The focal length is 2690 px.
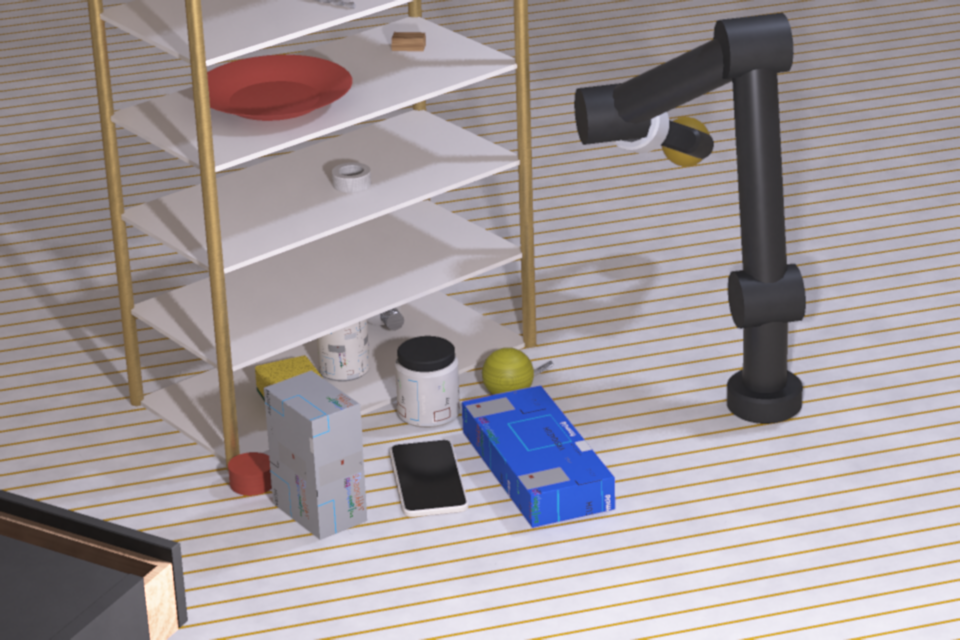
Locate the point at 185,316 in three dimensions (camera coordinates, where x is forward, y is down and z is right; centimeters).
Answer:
(335.2, -0.4, -36.7)

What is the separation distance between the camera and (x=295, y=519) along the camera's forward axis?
3176 mm

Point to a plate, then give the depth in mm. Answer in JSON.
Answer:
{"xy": [276, 86], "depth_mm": 3304}

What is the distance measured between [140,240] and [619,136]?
2.815 feet

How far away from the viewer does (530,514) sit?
10.310 ft

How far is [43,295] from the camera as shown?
3720 mm

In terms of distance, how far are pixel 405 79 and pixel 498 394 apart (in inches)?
16.02

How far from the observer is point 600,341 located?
3549 millimetres

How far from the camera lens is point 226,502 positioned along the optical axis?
322.1cm

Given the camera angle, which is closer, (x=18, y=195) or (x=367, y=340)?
(x=367, y=340)

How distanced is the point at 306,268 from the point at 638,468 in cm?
52.3

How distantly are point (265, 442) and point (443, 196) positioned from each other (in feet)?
2.439

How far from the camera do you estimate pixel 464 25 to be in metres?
4.560

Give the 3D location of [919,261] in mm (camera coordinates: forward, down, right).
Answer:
(3724, -81, 609)

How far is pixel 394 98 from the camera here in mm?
3269

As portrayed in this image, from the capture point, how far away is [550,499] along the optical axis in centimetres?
313.8

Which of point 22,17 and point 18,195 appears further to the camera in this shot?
point 22,17

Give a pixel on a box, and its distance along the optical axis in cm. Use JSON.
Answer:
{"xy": [316, 454], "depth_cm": 308.7}
